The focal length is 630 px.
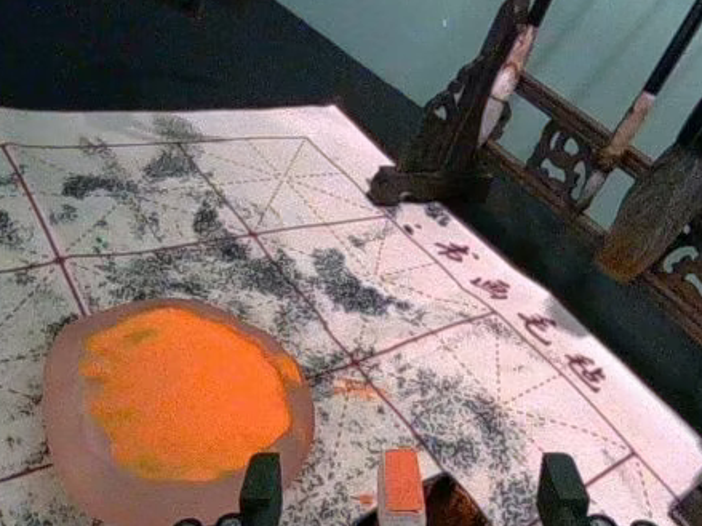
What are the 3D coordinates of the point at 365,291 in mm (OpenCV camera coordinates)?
(8, 15, 335)

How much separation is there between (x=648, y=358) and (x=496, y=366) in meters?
0.110

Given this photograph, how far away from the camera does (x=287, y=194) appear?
390 millimetres

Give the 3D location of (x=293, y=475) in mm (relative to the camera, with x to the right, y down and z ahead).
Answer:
(-20, 75, 220)

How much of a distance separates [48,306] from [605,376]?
10.75 inches

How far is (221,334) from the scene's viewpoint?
0.833 ft

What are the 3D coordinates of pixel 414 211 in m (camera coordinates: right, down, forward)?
(0.043, -0.034, 0.420)

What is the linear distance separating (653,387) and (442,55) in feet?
1.140

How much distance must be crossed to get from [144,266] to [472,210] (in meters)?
0.236

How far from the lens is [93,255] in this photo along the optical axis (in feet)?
0.973

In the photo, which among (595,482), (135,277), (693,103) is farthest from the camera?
(693,103)

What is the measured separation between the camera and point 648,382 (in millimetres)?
338

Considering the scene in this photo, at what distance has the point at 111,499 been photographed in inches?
7.64

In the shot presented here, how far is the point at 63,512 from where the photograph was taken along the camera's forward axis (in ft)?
0.658

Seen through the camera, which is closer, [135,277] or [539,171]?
[135,277]

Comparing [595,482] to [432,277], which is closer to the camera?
[595,482]

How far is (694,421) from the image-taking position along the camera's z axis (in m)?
0.323

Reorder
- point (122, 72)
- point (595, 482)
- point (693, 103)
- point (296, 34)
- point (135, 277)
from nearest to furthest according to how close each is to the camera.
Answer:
point (595, 482)
point (135, 277)
point (693, 103)
point (122, 72)
point (296, 34)

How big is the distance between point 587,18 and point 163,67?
317 mm

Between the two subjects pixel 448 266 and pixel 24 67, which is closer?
pixel 448 266

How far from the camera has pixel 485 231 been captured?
1.398 ft

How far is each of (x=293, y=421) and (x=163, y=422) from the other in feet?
0.148

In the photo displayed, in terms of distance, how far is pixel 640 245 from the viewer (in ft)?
0.952
